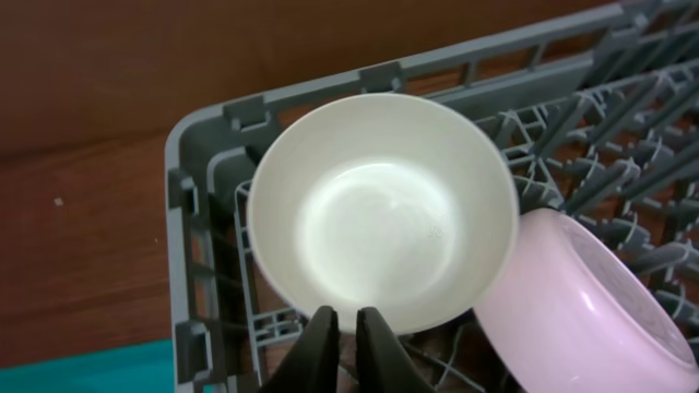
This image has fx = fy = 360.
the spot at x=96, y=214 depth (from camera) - 0.33 m.
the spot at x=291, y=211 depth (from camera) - 0.19 m.
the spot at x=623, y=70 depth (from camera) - 0.30 m.
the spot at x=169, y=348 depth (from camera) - 0.26 m.
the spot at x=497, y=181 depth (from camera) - 0.17 m.
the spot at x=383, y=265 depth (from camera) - 0.18 m.
